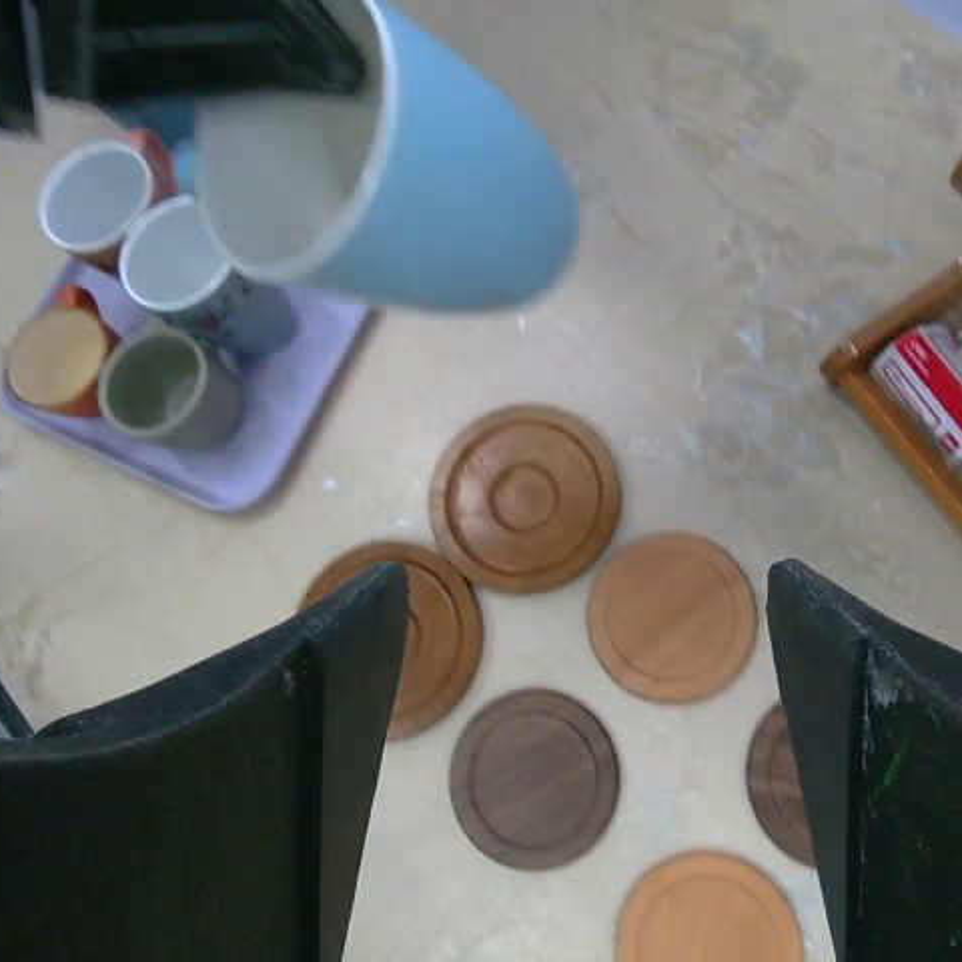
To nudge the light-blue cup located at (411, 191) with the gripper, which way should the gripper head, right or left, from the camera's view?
Left
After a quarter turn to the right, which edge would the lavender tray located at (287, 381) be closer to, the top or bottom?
Top
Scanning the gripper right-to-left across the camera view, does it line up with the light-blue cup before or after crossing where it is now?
After
